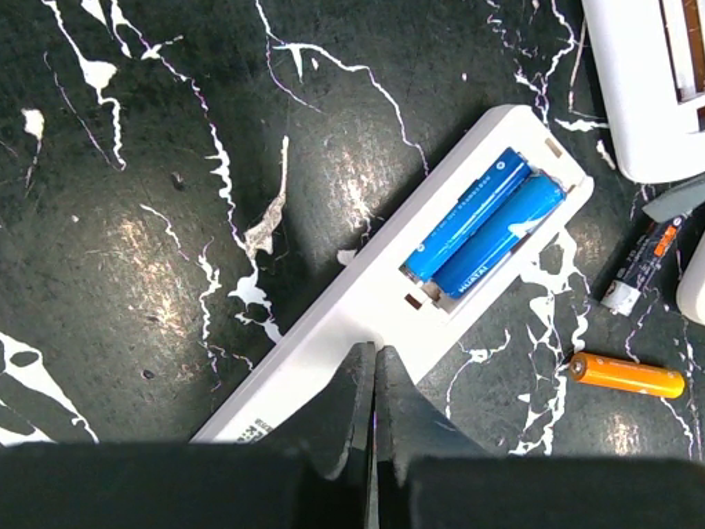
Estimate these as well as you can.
Q1. How far away from the viewer does the spot at column 342, row 39 sit? Report lengths in cm.
A1. Around 15.2 centimeters

Q2. How far away from the viewer does the spot at column 495, row 289 sit? Report lengths in cm.
A2. Around 15.3 centimeters

Q3. How far away from the viewer does the spot at column 82, row 506 sit? Report lengths in cm.
A3. Around 3.2 centimeters

Q4. How far away from the viewer does the spot at column 534, row 316 sit? Report lengths in cm.
A4. Around 18.1 centimeters

Q5. How far away from the viewer does the spot at column 90, row 131 sit? Report lengths in cm.
A5. Around 14.7 centimeters

Q6. How far away from the viewer does the spot at column 233, row 69 sit? Report lengths in cm.
A6. Around 14.9 centimeters

Q7. Next, the distance between the spot at column 82, row 506 and the spot at column 90, row 131. Report lengths in cm.
A7. Around 13.7 centimeters

